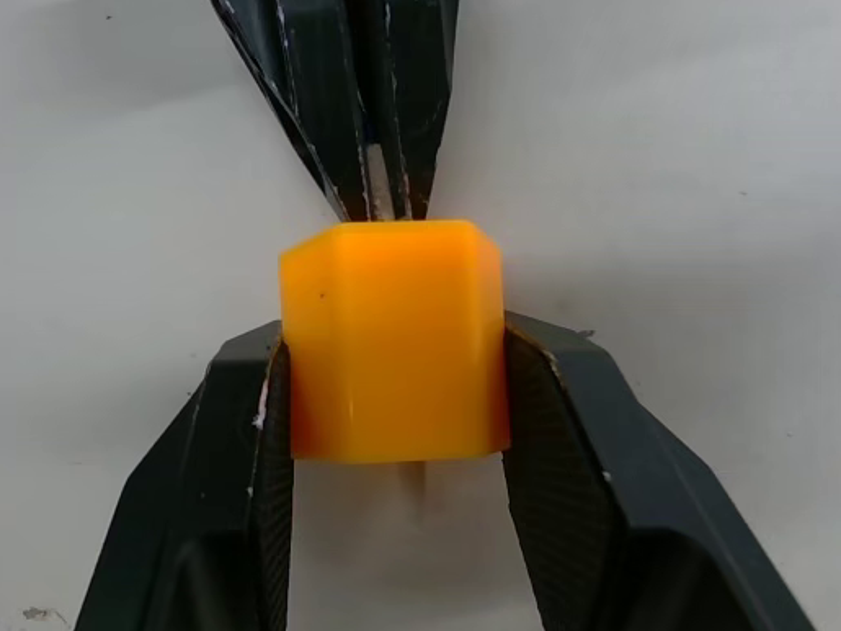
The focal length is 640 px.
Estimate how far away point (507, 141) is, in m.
0.10
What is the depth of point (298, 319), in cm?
8.5
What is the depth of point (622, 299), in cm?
10.0
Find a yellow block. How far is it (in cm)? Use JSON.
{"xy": [392, 303], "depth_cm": 7.9}
